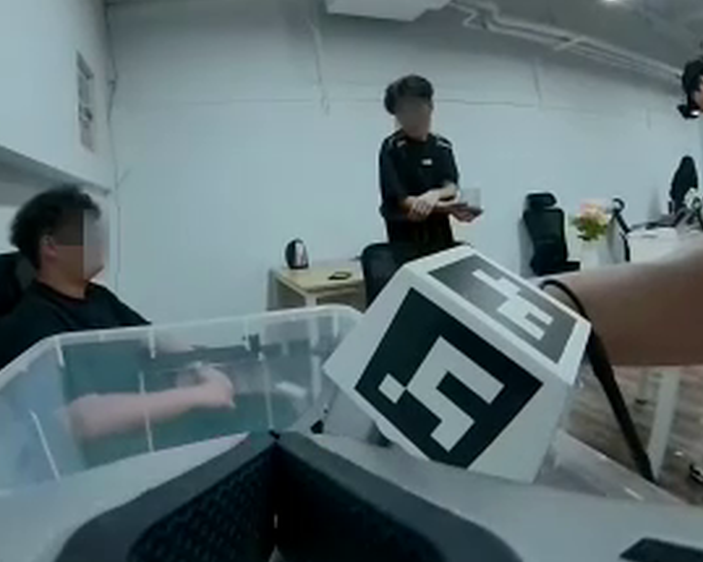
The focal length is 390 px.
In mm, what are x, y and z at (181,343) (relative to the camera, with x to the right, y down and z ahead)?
(-235, 92, 518)

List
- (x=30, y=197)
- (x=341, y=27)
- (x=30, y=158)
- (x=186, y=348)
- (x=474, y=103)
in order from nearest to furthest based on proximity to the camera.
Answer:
(x=186, y=348)
(x=30, y=158)
(x=30, y=197)
(x=341, y=27)
(x=474, y=103)

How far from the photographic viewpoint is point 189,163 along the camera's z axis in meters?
2.78

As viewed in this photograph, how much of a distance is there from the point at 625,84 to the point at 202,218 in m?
5.59

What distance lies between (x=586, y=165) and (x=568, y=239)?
1.03 meters

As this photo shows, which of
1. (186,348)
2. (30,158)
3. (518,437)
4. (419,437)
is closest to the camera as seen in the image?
(518,437)

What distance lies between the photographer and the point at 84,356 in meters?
0.46

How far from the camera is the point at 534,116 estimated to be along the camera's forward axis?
399.1 cm

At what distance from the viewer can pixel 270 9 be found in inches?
111.57

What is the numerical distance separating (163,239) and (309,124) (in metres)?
1.53

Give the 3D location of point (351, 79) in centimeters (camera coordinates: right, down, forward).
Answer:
(4.4, -174.8, 319.1)

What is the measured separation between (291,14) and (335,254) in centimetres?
213.6

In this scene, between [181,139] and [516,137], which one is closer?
[181,139]

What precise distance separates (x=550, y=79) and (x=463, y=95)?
131.3cm

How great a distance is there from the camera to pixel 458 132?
12.010 feet

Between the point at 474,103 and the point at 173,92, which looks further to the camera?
the point at 474,103

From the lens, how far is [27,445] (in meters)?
0.34

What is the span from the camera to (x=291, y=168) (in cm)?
310.1

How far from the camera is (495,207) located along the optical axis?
392.9 centimetres

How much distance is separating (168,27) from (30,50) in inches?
75.41

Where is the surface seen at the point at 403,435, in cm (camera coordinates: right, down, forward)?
(2.1, 5.8, 14.8)

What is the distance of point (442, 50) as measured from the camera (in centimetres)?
349.0

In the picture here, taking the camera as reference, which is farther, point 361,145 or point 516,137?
point 516,137
